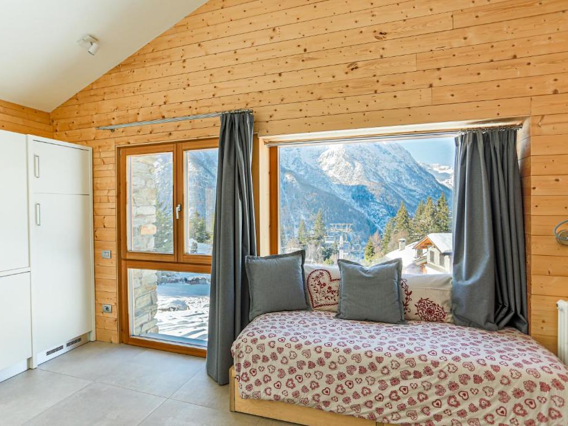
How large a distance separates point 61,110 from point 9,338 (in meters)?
2.35

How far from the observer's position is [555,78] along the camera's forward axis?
2.26 metres

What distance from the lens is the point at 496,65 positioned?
7.81ft

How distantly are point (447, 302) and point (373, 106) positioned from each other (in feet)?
5.08

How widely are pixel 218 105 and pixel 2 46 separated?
5.87 ft

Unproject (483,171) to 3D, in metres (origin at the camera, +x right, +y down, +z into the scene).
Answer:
(1.38, -0.29, 2.40)

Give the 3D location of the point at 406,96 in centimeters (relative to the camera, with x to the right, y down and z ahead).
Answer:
(91, -86, 255)

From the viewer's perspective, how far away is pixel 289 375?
6.82ft

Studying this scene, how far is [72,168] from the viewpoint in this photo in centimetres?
327

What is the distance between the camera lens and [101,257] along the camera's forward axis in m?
3.49

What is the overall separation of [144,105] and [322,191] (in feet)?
6.31

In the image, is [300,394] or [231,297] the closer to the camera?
[300,394]

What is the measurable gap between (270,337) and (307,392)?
386 millimetres

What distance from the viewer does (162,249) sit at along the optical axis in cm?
331

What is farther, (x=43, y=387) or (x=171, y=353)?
(x=171, y=353)

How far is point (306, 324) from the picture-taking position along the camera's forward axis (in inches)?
92.7

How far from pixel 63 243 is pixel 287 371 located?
249 centimetres

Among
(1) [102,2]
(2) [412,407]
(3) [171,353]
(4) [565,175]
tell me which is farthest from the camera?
(3) [171,353]

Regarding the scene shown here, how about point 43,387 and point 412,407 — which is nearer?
point 412,407

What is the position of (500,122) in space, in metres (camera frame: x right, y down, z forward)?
(1.53, -0.64, 2.45)

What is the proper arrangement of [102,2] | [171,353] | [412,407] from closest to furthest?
[412,407], [102,2], [171,353]

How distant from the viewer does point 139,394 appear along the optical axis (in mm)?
2484

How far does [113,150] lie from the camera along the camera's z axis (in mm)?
3408
